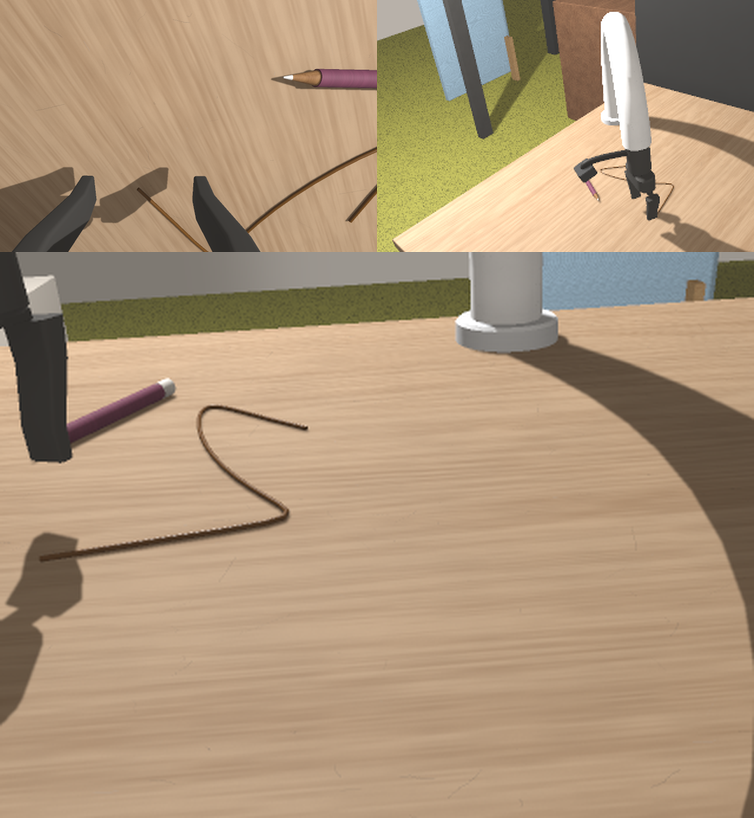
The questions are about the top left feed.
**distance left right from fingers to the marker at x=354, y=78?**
Best guess: 5.6 inches right.

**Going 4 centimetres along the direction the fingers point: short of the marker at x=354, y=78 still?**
no

